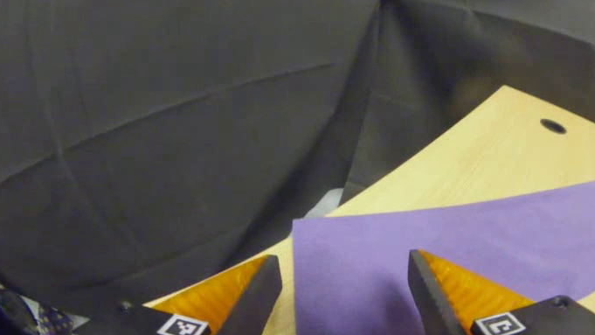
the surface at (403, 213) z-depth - 244 mm
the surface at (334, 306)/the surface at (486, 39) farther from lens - The surface at (486, 39)
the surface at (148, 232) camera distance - 604 mm
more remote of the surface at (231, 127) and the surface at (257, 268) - The surface at (231, 127)
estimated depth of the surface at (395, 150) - 964 mm
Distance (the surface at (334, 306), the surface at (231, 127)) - 542 mm
